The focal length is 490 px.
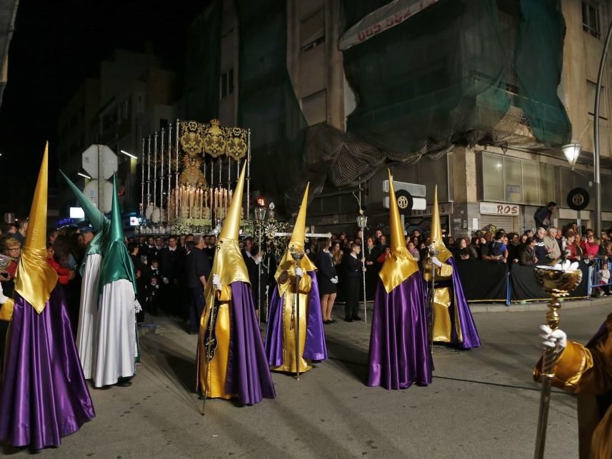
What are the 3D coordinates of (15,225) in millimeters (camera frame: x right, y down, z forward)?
(-5794, -71, 9531)

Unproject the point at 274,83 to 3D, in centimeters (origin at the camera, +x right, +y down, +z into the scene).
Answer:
(-156, -720, 2410)

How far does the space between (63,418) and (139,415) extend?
33.9 inches

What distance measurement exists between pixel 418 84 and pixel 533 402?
14.3 metres

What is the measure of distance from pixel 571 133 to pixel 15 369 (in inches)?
796

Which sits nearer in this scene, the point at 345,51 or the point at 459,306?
the point at 459,306

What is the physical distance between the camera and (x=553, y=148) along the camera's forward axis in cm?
1852

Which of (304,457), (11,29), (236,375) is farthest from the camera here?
(11,29)

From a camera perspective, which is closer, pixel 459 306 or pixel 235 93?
pixel 459 306

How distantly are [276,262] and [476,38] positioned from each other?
10.3 m

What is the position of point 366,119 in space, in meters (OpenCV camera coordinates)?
(2.40, -4.36, 19.45)

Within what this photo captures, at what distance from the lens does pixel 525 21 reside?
1743 centimetres

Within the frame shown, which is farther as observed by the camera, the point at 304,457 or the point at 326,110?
the point at 326,110

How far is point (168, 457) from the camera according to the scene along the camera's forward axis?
3954 mm

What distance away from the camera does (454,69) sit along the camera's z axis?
53.5 ft

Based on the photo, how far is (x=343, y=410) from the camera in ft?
16.8

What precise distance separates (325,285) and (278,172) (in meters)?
11.8

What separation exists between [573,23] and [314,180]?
1282 centimetres

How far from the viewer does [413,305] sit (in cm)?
617

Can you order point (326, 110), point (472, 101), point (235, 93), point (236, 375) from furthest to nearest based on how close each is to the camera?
point (235, 93), point (326, 110), point (472, 101), point (236, 375)

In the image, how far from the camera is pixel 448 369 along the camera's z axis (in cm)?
686

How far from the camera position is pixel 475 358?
24.3 feet

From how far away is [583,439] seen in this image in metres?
2.29
